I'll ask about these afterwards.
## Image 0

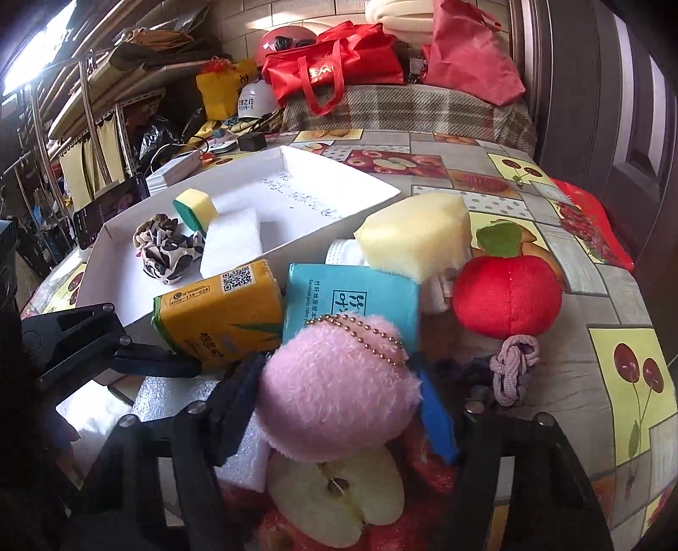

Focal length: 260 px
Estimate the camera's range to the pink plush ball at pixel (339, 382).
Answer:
approximately 90 millimeters
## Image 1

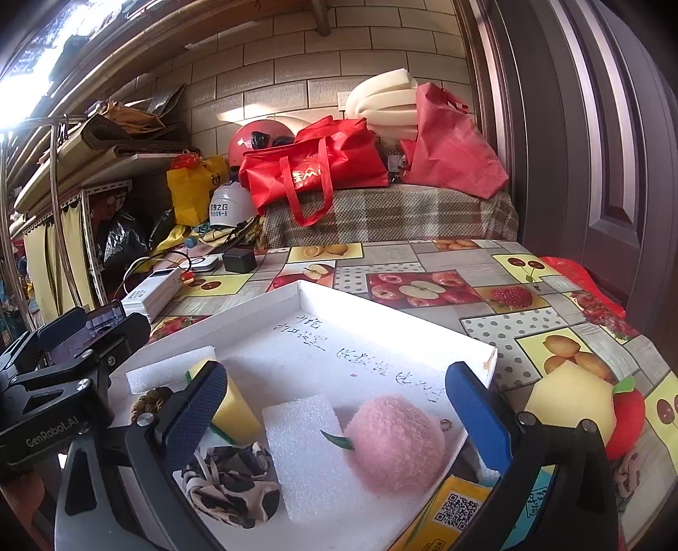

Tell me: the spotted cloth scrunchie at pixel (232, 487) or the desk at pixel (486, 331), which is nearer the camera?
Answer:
the spotted cloth scrunchie
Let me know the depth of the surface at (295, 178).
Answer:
approximately 638 millimeters
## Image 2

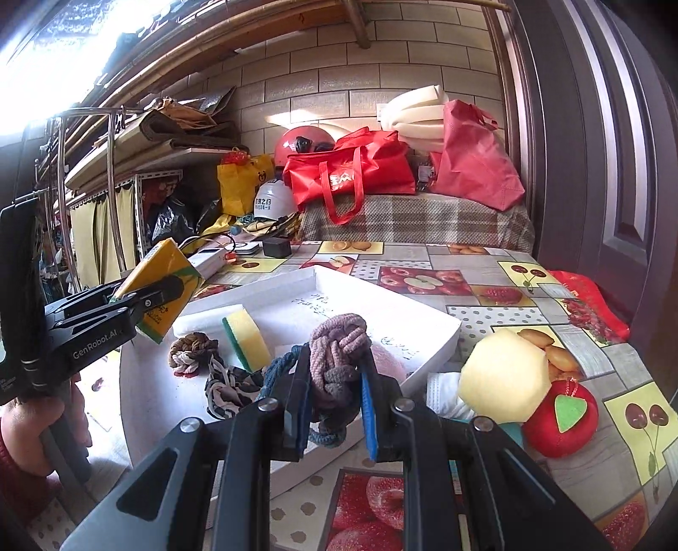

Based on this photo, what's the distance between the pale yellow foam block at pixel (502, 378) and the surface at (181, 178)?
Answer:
approximately 1413 millimeters
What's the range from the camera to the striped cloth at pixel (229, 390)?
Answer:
approximately 177 millimeters
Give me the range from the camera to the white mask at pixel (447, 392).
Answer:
approximately 169 millimeters
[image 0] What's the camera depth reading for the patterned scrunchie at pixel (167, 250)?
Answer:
approximately 188 millimeters
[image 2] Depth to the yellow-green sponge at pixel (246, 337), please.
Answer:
approximately 235 millimeters
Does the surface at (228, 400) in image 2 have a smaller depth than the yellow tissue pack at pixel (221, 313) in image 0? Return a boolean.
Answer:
false
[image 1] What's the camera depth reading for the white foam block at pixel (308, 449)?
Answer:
approximately 139 millimeters
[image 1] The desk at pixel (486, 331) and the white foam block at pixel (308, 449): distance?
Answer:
approximately 237 millimeters
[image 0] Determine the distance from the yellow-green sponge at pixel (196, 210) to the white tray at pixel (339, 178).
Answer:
approximately 156 millimeters
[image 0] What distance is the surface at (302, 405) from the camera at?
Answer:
approximately 88 millimeters
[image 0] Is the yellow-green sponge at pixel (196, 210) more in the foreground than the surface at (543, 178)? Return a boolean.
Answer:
true
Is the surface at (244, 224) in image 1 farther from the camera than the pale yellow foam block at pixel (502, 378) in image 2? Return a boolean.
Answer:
true
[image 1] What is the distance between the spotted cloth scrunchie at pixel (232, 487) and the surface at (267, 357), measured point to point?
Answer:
approximately 159 millimeters
